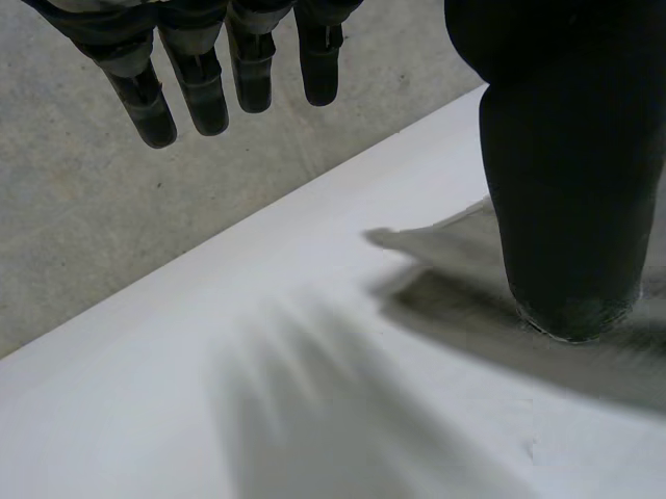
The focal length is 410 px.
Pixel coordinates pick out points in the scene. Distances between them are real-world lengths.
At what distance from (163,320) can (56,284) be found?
0.213 meters

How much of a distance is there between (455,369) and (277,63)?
0.514 metres

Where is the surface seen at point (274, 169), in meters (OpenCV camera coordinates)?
(-0.090, -0.126, 0.618)

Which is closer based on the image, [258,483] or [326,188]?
[258,483]

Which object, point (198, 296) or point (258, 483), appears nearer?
point (258, 483)

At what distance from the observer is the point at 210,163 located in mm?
576

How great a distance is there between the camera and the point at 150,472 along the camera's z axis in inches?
9.75

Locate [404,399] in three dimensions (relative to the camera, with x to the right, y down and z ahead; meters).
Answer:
(0.037, 0.078, 0.217)

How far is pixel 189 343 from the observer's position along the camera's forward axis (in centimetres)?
36.5

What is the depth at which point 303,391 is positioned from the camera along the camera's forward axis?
254 millimetres

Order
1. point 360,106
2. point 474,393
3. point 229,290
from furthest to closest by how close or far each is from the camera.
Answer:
point 360,106 > point 229,290 > point 474,393

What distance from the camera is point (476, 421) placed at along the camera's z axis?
188 mm

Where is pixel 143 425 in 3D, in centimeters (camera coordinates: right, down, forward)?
(-13.7, 12.4, 29.1)

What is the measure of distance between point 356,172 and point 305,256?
217 mm

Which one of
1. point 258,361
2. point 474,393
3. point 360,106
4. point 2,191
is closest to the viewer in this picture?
point 474,393

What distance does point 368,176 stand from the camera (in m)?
0.551

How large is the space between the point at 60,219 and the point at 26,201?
0.041 meters

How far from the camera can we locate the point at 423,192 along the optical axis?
1.434 ft

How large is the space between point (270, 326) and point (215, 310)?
9.0 centimetres

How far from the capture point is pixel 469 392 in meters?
0.204

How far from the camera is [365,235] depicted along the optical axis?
1.331 ft

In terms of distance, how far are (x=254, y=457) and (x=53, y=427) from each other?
0.728 feet

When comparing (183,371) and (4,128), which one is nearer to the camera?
(183,371)
